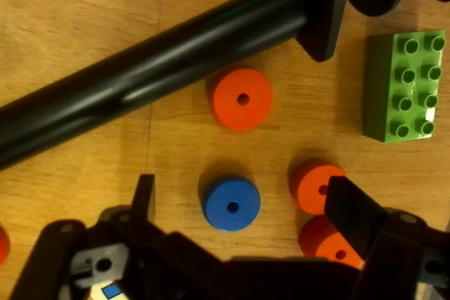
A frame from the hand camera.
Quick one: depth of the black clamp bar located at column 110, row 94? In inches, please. About 5.6 inches.
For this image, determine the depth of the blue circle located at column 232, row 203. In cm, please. About 20.7 centimetres.
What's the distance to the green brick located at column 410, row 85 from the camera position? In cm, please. About 18.3 centimetres.
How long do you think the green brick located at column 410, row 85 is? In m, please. About 0.060 metres.
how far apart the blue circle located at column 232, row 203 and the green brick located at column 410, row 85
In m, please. About 0.123 metres.
